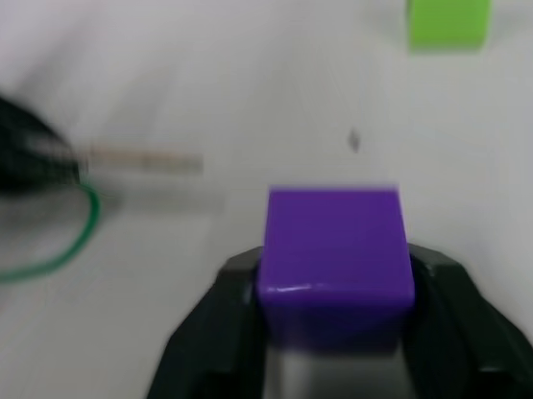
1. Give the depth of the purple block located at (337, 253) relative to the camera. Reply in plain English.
In camera coordinates, the purple block located at (337, 253) has a depth of 7.6 cm.
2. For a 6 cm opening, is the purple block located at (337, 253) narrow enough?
Yes.
